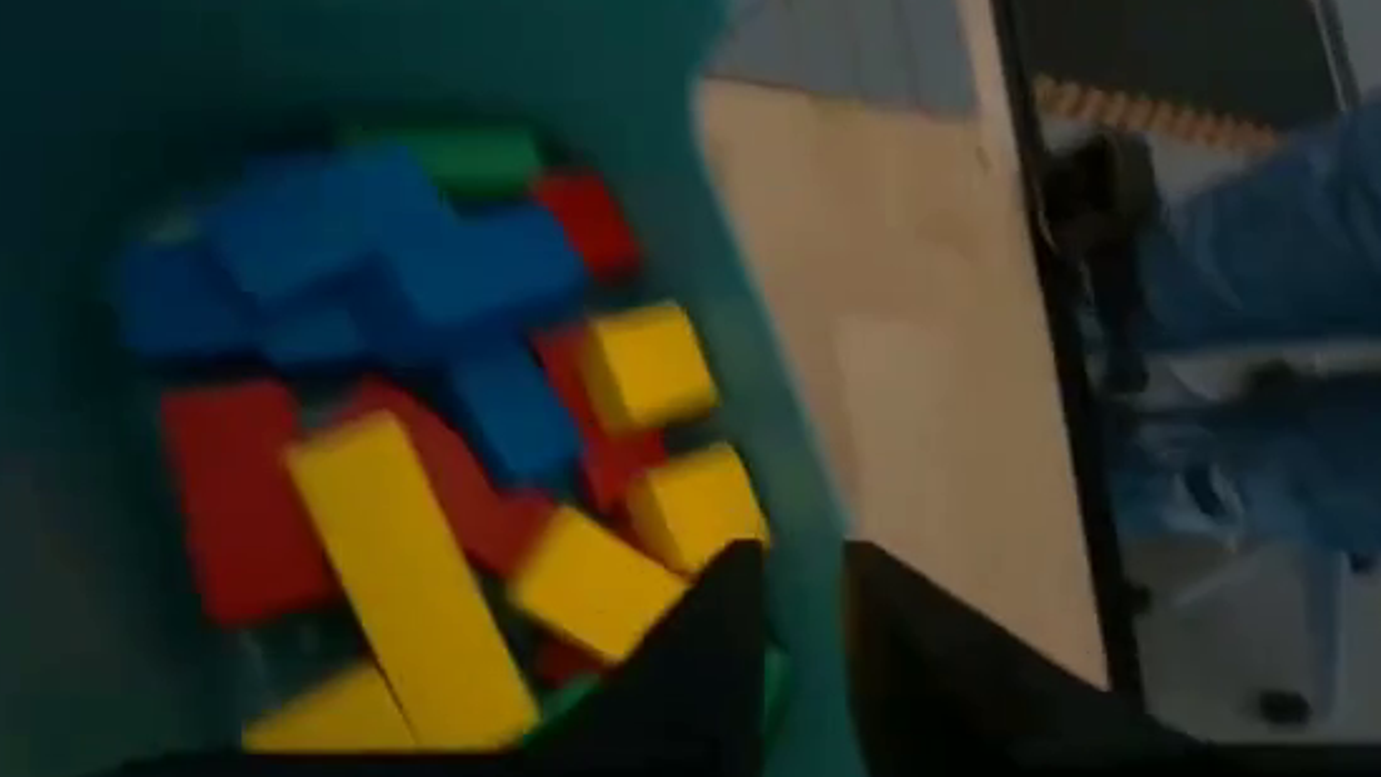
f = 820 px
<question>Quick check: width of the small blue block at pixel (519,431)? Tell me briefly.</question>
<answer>1.0 inches, roughly.</answer>
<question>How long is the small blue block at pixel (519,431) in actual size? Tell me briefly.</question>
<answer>Approximately 1.7 inches.</answer>
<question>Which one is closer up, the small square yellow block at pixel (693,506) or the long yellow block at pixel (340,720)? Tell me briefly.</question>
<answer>The long yellow block is closest.</answer>
